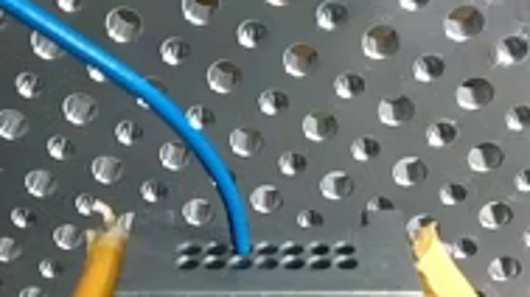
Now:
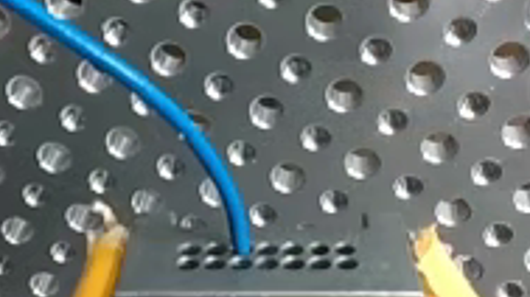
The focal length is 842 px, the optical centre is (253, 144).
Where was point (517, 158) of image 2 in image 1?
out of view
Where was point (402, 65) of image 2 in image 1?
out of view
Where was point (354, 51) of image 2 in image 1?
out of view
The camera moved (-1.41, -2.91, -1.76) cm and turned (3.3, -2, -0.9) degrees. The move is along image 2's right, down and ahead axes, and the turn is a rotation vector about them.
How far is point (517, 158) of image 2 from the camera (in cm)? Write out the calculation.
In image 1: out of view, so can't triangulate
Estimated depth: about 21.6 cm
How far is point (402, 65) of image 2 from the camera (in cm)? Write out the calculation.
In image 1: out of view, so can't triangulate
Estimated depth: about 20.6 cm
